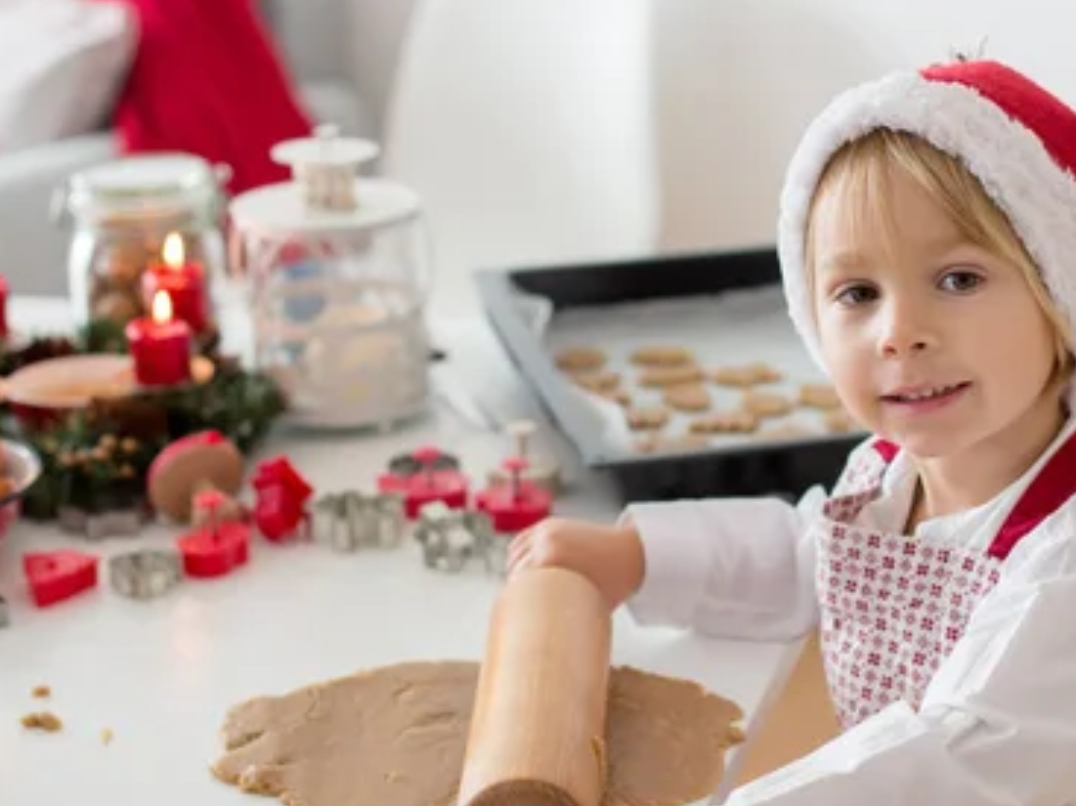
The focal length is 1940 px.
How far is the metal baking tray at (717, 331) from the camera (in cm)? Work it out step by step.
Edges: (478, 273), (860, 437)
Actual span across the view ≈ 40.5 cm
Apparent span = √((860 - 478)² + (437 - 273)²) = 416 px
Depth = focal length × actual span / apparent span = 1940 × 40.5 / 416 = 188.9 cm
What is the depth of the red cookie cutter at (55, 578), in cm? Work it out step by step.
Edges: (23, 576), (98, 576)
Actual span across the view ≈ 5.3 cm
Apparent span = 98 - 23 = 75 px
Depth = focal length × actual span / apparent span = 1940 × 5.3 / 75 = 137.1 cm
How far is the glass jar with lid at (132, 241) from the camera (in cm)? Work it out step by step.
Edges: (125, 156), (124, 324)
Actual span across the view ≈ 15.2 cm
Apparent span = √((125 - 124)² + (324 - 156)²) = 168 px
Depth = focal length × actual span / apparent span = 1940 × 15.2 / 168 = 175.5 cm
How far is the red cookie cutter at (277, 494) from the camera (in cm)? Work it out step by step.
Edges: (280, 455), (280, 542)
Actual span across the view ≈ 6.6 cm
Apparent span = 542 - 455 = 87 px
Depth = focal length × actual span / apparent span = 1940 × 6.6 / 87 = 147.2 cm
